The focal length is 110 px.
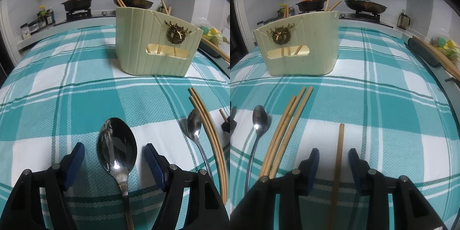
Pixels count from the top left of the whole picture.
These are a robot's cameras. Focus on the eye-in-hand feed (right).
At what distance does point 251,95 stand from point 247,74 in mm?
141

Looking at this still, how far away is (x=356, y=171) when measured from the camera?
81 millimetres

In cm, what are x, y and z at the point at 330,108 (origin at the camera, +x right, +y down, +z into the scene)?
(-2.1, -0.9, 15.6)

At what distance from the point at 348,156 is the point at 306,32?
0.19 metres

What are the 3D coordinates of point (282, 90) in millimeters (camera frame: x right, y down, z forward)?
(-113, -46, 172)

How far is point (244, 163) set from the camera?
9.3 cm

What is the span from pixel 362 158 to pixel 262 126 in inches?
5.58

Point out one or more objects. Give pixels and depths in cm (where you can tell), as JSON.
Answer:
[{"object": "wooden board", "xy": [439, 54]}, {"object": "small spoon", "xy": [259, 120], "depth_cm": 11.8}, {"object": "single chopstick", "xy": [339, 152], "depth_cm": 12.2}]

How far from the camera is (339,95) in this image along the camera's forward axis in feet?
0.56

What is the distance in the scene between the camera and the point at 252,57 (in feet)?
0.96

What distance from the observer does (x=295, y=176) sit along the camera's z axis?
6.4 cm

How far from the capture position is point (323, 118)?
146 mm

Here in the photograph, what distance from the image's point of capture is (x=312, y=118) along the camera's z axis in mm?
146

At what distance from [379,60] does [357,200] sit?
0.29 metres

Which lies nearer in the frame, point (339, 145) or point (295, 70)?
point (339, 145)

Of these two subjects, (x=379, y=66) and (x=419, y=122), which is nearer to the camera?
(x=419, y=122)

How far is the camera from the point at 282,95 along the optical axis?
166 mm

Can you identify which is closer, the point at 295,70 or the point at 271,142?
the point at 271,142
